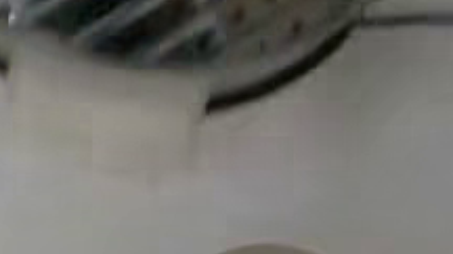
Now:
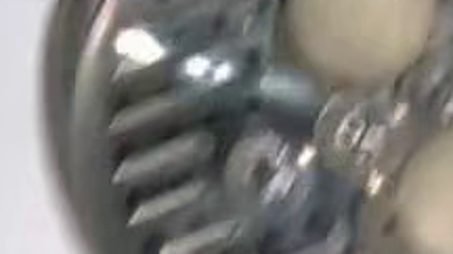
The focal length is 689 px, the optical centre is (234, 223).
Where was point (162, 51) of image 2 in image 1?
out of view
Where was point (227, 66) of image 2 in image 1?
out of view
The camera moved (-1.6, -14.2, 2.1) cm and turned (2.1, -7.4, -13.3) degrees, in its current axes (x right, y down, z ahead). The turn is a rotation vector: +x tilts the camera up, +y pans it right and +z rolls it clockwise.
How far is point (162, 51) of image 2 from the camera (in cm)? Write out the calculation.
Same point in image 1: out of view, so can't triangulate
Estimated depth ≈ 35.2 cm
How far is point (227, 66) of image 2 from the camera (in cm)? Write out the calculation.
Same point in image 1: out of view, so can't triangulate
Estimated depth ≈ 35.5 cm
